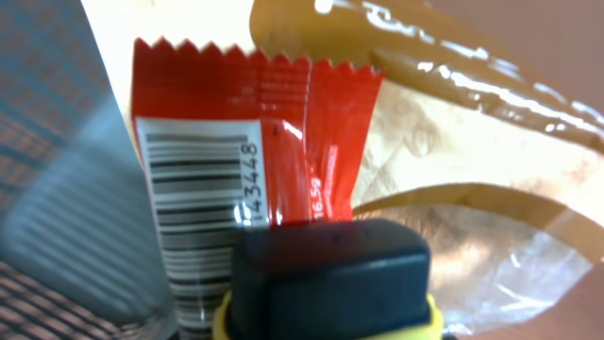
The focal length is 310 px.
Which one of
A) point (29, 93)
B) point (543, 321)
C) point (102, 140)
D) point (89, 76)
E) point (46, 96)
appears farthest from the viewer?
point (543, 321)

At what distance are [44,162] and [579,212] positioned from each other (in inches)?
24.25

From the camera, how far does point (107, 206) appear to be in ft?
1.327

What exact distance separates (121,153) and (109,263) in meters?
0.147

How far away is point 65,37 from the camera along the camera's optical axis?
327mm

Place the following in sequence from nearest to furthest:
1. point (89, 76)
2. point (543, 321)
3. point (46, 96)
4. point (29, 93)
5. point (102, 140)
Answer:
point (29, 93), point (46, 96), point (89, 76), point (102, 140), point (543, 321)

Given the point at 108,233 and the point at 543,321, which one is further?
the point at 543,321

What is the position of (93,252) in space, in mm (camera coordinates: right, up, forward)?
(-270, -105, 390)

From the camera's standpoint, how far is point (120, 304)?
0.384 m

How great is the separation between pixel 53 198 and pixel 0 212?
52mm

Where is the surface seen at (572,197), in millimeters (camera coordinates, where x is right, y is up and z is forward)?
(266, -26, 300)

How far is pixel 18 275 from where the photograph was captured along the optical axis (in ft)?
1.215

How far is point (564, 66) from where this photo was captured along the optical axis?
38.8cm

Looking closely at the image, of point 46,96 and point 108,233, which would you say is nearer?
point 46,96

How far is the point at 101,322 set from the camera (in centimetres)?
38.3

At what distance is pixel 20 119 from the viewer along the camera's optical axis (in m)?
0.331

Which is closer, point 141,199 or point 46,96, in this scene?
point 46,96

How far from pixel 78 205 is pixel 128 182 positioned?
0.214 ft

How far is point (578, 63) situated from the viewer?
0.377 metres

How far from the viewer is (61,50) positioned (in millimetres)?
332

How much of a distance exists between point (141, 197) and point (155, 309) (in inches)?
5.78

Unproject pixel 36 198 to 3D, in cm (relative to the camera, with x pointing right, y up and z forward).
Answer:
(-34.1, -3.5, 38.7)

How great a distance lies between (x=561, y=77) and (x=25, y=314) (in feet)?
2.428
